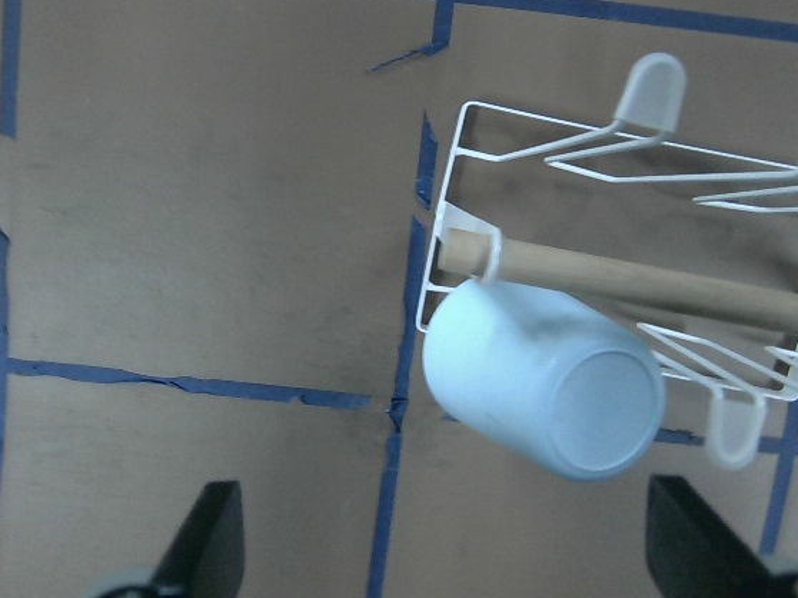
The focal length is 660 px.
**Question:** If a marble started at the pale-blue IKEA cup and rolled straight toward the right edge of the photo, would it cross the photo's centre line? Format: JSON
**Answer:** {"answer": "no"}

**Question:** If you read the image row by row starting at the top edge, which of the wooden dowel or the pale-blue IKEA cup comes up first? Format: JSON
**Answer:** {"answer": "the wooden dowel"}

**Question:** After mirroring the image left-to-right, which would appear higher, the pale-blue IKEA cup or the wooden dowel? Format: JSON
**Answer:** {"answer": "the wooden dowel"}

